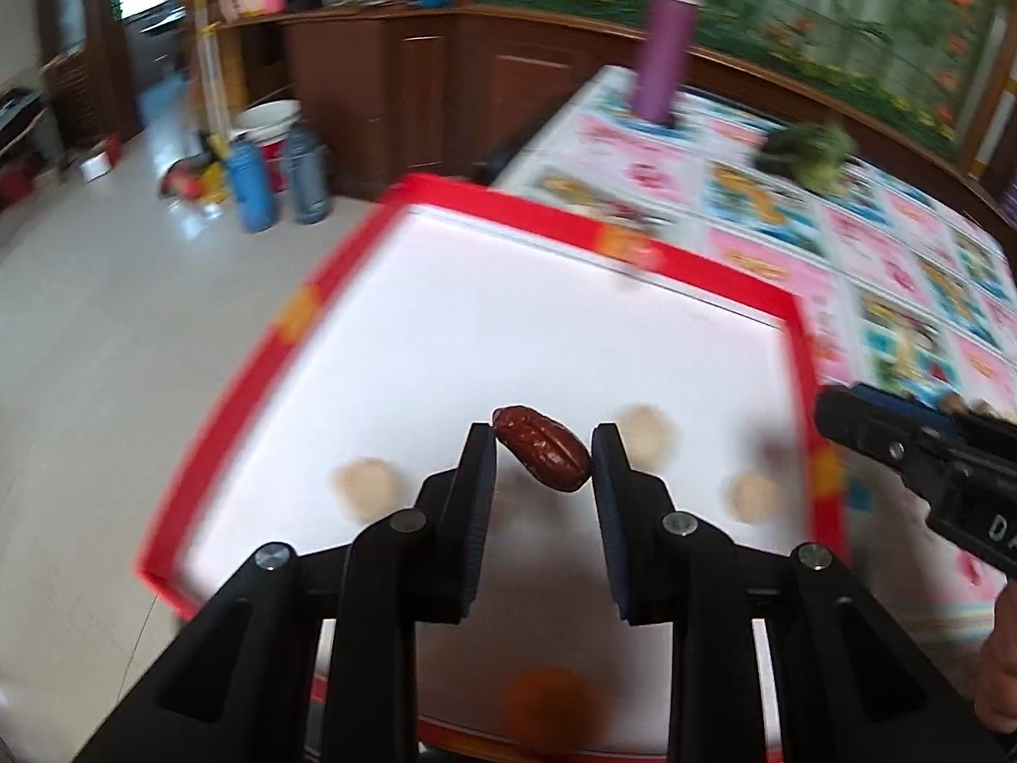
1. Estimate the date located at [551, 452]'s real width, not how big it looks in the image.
A grasp on the date located at [551, 452] requires a jaw opening of about 1.5 centimetres.
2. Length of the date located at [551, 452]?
The physical length of the date located at [551, 452] comes to roughly 3.0 centimetres.
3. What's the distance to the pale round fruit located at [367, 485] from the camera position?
The camera is separated from the pale round fruit located at [367, 485] by 14.6 centimetres.
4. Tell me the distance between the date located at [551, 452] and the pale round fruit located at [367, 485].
Between the date located at [551, 452] and the pale round fruit located at [367, 485], the distance is 7.5 centimetres.
